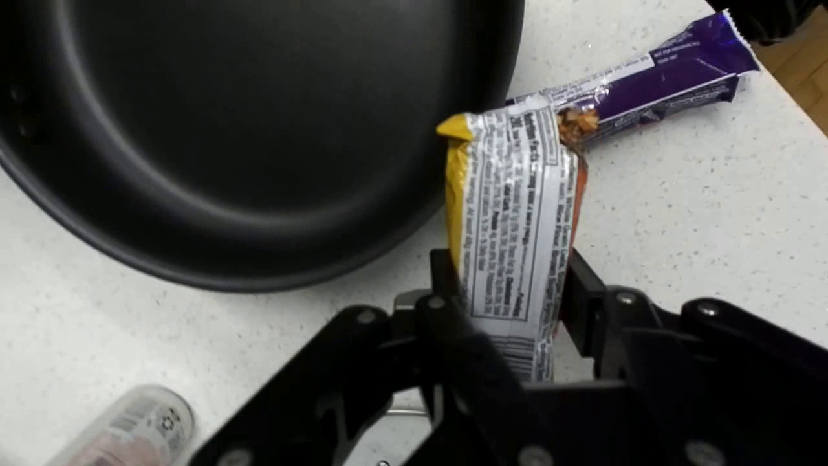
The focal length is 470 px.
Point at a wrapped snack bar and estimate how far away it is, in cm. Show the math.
Location: (513, 240)
Opposite edges: (449, 246), (574, 235)
Apparent span = √((574 − 449)² + (246 − 235)²) = 125 px
True span ≈ 3.8 cm
Depth = focal length × true span / apparent span = 470 × 3.8 / 125 = 14.3 cm
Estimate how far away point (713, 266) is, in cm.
29.0
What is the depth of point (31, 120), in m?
0.256
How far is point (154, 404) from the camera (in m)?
0.317
